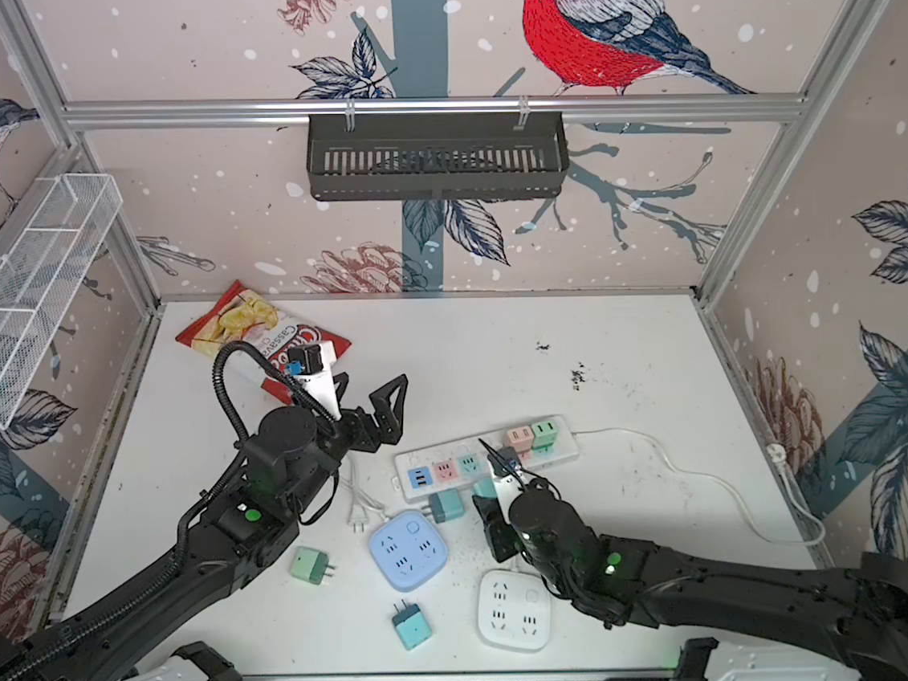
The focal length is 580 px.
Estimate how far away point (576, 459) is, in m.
0.980
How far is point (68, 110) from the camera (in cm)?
93.8
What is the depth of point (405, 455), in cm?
96.5
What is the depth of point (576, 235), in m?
1.178
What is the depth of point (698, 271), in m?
1.233
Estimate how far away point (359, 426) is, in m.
0.669
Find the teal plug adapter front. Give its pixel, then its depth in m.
(413, 630), 0.798 m
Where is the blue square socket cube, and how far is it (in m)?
(409, 550), 0.863 m
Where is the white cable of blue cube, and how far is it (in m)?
(353, 490), 0.948 m
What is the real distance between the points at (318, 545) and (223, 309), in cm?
51.4
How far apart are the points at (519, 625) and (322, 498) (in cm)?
35.1
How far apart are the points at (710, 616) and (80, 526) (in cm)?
91.9
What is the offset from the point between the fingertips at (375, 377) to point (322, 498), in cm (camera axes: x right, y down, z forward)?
-5.6, 13.1, -10.5
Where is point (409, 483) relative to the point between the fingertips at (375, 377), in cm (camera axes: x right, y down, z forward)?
4.7, 17.9, 16.6
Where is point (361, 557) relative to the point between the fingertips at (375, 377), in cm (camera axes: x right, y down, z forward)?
-2.5, 28.0, 12.1
